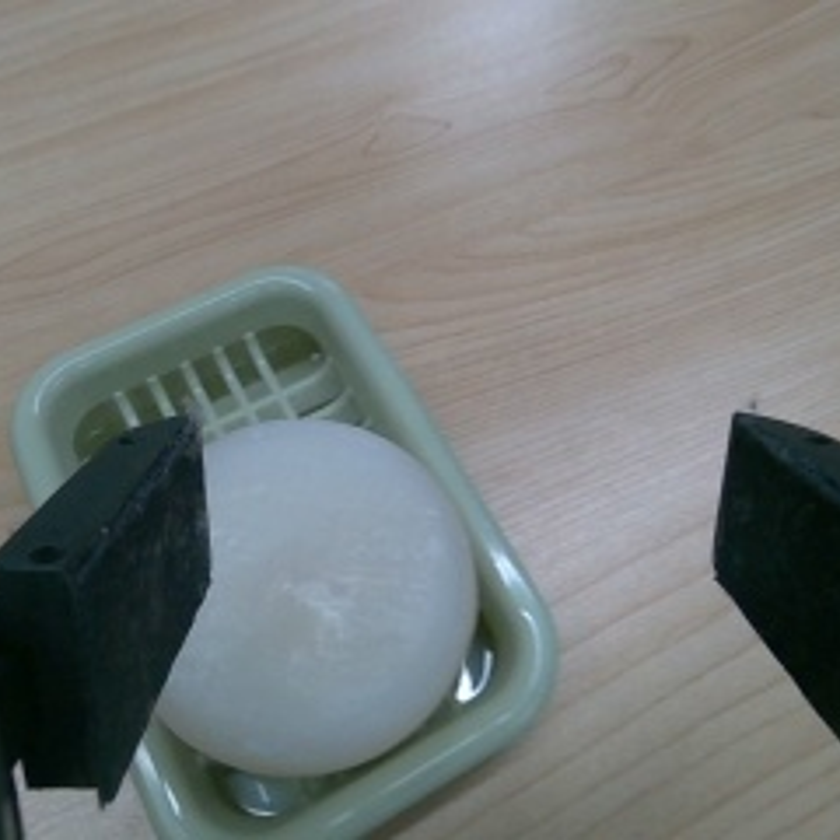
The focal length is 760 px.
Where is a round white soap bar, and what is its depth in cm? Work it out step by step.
Location: (320, 607)
Edges: (297, 774), (358, 430)
Size in the image = sqrt((358 - 297)^2 + (774 - 430)^2) = 349 px
Real size ≈ 6.2 cm
Depth = focal length * real size / size in the image = 760 * 6.2 / 349 = 13.5 cm
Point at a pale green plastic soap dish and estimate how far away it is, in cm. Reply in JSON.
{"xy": [519, 607], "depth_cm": 15.2}
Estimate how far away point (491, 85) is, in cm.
26.3
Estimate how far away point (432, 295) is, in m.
0.224
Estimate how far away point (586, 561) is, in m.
0.190
